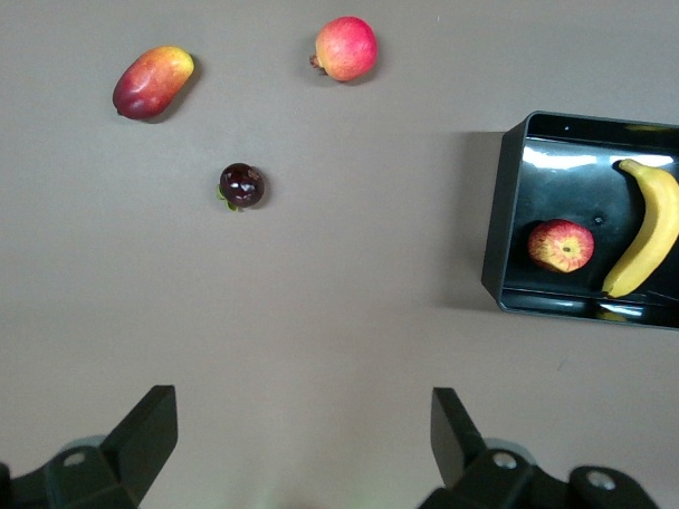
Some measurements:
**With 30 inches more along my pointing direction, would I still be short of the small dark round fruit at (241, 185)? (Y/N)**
N

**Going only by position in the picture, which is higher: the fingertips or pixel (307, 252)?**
Pixel (307, 252)

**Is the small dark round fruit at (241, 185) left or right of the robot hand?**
Left

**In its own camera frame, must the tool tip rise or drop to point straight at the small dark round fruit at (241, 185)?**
Up

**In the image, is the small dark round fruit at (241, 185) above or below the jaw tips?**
Above

